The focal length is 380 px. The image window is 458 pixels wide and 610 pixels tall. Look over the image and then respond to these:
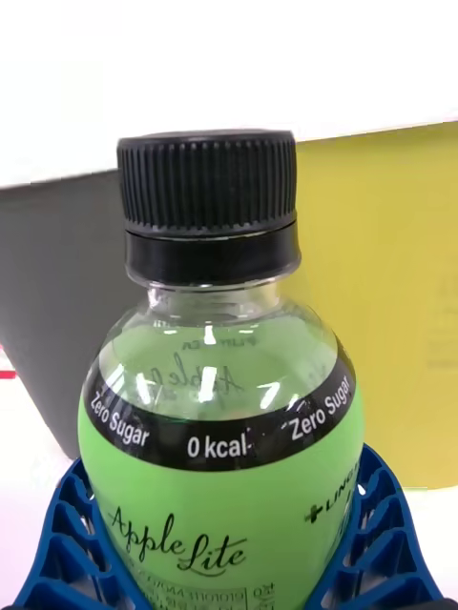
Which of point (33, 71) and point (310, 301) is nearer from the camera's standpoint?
point (310, 301)

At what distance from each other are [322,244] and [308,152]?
0.152 feet

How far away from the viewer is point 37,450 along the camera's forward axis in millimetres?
346

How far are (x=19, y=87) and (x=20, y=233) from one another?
21.9 cm

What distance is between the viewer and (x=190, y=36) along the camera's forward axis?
0.31 meters

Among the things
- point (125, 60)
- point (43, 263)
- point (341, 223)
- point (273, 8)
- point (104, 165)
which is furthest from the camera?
point (104, 165)

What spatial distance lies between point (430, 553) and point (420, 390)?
9.6 centimetres

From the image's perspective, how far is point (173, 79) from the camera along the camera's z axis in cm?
32.5

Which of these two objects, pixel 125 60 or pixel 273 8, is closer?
pixel 273 8

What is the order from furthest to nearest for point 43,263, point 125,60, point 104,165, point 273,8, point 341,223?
point 104,165, point 125,60, point 273,8, point 43,263, point 341,223

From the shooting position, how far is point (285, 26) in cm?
29.6

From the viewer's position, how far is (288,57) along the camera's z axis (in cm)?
30.6

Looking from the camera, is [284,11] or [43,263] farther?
[284,11]

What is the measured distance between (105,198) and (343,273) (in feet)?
0.44

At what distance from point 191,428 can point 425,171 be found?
142mm

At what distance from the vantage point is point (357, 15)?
0.938 ft

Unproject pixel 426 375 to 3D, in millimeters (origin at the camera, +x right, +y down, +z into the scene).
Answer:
(111, 39, 208)

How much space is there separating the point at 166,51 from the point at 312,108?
0.13 metres

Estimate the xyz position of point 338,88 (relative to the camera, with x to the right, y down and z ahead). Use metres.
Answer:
(0.092, -0.182, 0.310)

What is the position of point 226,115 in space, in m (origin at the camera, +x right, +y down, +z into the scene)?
(-0.001, -0.170, 0.333)

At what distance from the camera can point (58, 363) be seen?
0.849 ft

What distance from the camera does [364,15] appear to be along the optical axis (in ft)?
0.94

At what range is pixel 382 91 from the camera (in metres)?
0.30
